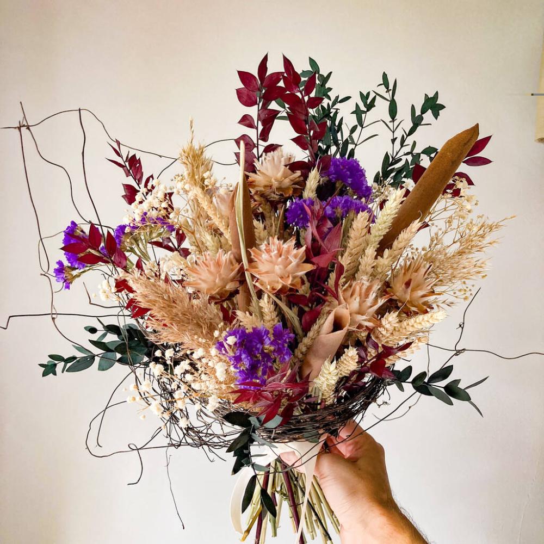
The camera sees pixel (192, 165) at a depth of 27 inches.
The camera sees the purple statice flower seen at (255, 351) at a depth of 26 inches.
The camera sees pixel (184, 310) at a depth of 26 inches.
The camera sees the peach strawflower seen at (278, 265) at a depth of 25 inches.
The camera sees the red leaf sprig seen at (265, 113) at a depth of 30 inches.
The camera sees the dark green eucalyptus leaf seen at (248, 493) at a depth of 32 inches.
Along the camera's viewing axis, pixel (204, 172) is 28 inches out.
